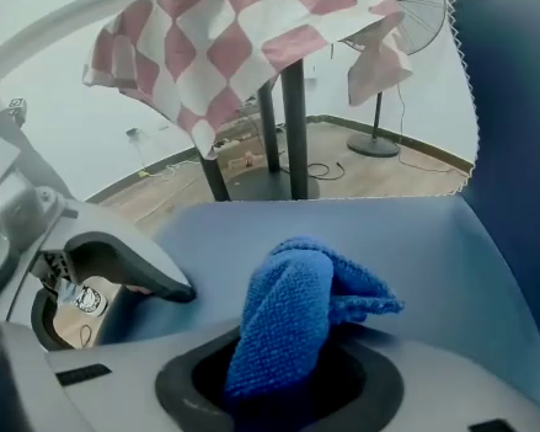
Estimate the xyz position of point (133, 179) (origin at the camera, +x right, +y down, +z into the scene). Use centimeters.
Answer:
(-120.8, -32.8, 143.8)

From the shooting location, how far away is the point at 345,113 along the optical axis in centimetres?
161.3

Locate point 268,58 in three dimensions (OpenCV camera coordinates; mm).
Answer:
(-6, -240, 233)

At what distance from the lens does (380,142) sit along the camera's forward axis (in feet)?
4.177

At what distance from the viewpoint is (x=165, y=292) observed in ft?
0.407

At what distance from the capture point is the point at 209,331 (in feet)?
0.250

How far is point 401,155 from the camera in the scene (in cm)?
116.2

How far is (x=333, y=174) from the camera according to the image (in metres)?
1.074

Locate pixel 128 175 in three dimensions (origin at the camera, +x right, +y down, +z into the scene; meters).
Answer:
(-1.246, -0.359, 1.413)

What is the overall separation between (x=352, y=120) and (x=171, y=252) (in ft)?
6.293

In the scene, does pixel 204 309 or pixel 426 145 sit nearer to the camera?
pixel 204 309

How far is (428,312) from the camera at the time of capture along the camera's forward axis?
0.094 metres

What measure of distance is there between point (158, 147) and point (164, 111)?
1.438 meters

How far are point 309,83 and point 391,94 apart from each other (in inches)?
32.33

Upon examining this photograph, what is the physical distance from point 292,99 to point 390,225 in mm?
563

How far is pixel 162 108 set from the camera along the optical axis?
26.1 centimetres

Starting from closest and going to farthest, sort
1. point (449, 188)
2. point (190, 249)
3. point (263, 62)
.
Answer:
point (190, 249)
point (263, 62)
point (449, 188)

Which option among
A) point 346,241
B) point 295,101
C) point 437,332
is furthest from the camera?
point 295,101

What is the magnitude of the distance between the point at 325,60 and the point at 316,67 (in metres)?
0.125

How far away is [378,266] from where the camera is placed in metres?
0.130

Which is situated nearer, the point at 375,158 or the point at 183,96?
the point at 183,96

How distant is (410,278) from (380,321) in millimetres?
44

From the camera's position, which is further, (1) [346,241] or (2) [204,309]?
(1) [346,241]
